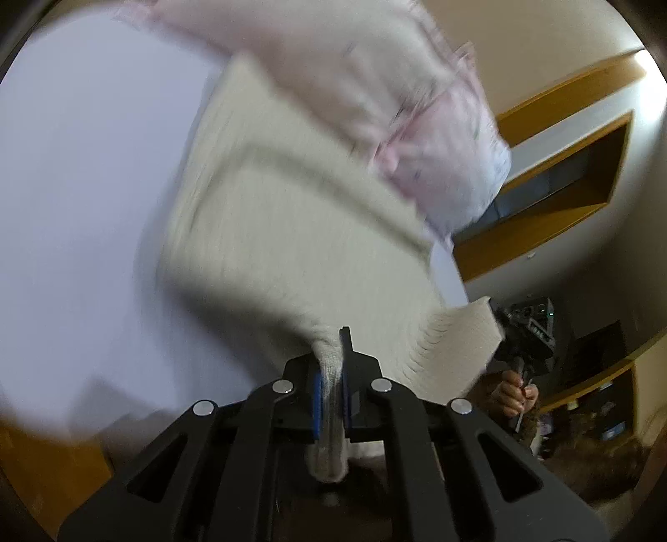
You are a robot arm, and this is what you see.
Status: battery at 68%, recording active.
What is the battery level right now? The battery level is 68%.
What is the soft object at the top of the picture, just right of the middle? It is a pale pink and white patterned pillow.
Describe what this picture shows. A black gripper pinches the edge of a cream cloth lying on a bed with a pale sheet and pink patterned pillows, while a hand holds a black device on the right.
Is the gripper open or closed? The gripper is closed on a piece of cream cloth.
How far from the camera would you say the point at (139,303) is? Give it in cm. about 11.1 cm
